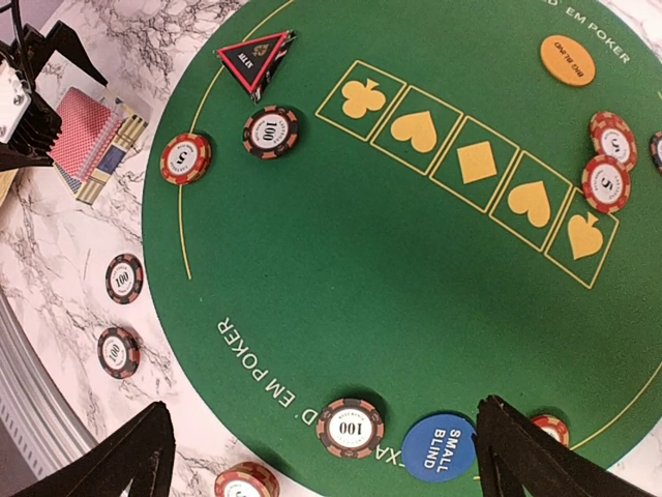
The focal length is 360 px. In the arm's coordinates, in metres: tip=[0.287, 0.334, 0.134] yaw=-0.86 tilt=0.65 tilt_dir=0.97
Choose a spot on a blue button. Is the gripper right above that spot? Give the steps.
Blue button: pixel (438, 447)
Spot straight below the gripper: (361, 363)
Gap right in the image ≈ 0.048 m
Gap up in the image ≈ -0.057 m
Image right, in the arm's axes = (cos(yaw), sin(yaw)) = (cos(-0.86), sin(-0.86)) = (0.652, -0.758)
Image up, in the arm's axes = (-sin(yaw), cos(yaw)) = (0.758, 0.652)
Move = gap right × image right + gap up × image up = 0.048 × (0.652, -0.758) + (-0.057) × (0.758, 0.652) = (-0.012, -0.074) m
New position = tip + move = (0.287, 0.334) + (-0.012, -0.074) = (0.275, 0.260) m
Distance to move = √((-0.012)² + (-0.074)²) = 0.075 m
Lined up (within 0.02 m)? 0.075 ≥ 0.02, so no
